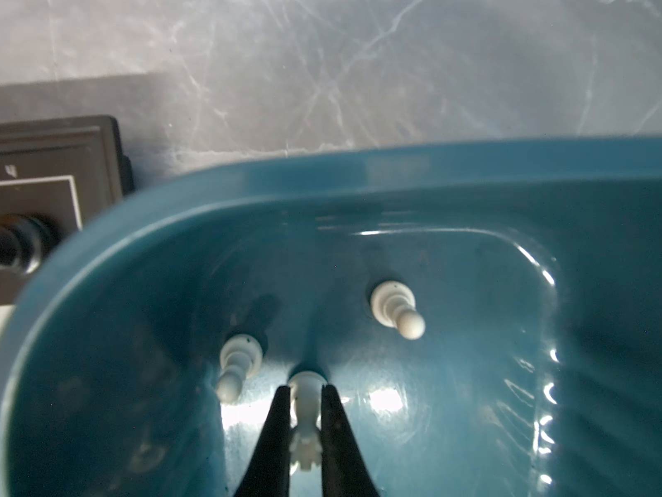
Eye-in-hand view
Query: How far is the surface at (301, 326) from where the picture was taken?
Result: 0.107 m
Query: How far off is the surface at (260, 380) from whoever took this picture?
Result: 0.108 m
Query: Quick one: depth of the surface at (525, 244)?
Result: 0.107 m
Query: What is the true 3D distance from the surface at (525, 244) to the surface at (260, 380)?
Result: 0.109 m
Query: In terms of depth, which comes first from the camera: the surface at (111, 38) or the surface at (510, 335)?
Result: The surface at (111, 38)
